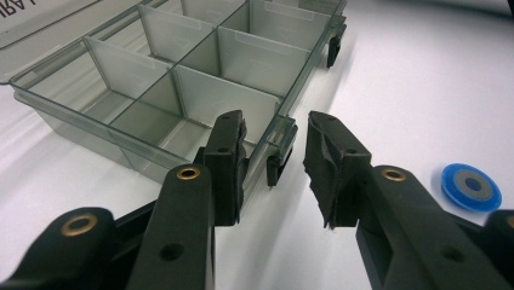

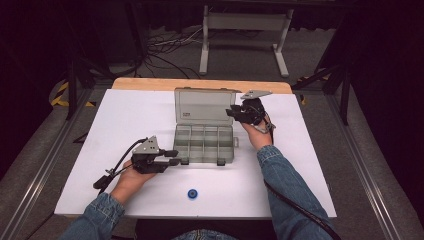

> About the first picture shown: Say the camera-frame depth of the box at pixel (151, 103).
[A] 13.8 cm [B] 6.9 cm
[A] 13.8 cm
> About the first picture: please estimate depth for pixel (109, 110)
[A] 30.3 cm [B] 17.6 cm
[B] 17.6 cm
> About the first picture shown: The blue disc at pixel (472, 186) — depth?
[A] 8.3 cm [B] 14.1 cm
[B] 14.1 cm
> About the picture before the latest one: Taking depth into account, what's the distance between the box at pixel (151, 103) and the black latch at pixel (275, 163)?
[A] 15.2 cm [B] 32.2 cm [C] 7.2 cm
[C] 7.2 cm
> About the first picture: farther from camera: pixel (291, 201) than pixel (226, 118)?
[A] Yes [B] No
[A] Yes
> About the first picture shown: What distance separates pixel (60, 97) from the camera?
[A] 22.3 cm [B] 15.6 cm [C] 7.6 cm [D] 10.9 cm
[B] 15.6 cm
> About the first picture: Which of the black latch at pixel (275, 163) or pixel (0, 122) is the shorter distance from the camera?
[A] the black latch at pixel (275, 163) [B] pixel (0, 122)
[A] the black latch at pixel (275, 163)
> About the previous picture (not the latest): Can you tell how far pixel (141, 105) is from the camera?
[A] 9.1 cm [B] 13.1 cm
[B] 13.1 cm
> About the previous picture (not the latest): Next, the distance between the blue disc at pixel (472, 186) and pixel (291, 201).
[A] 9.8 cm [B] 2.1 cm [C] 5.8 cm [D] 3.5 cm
[A] 9.8 cm
